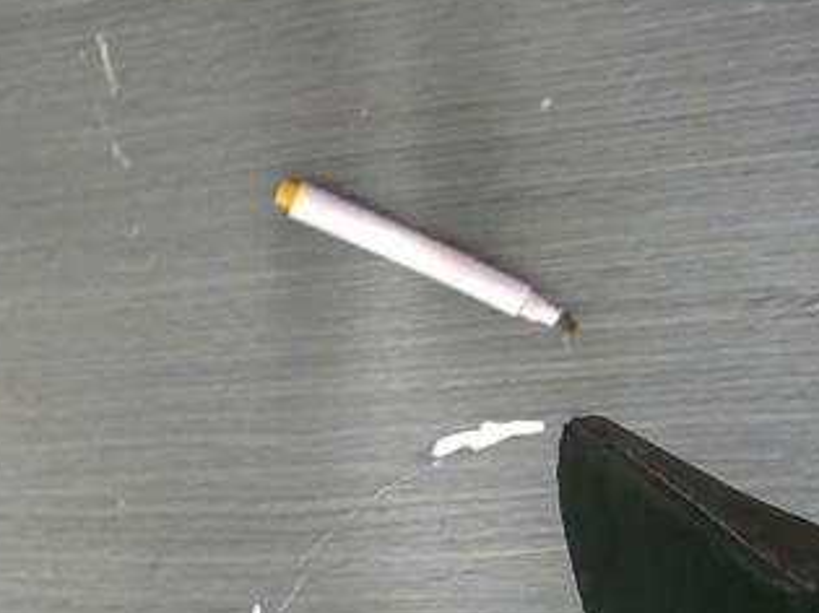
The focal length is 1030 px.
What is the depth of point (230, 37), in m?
0.282
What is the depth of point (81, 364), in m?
0.311
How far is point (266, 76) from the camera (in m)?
0.282
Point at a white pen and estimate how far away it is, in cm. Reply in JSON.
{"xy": [310, 206], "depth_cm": 27.8}
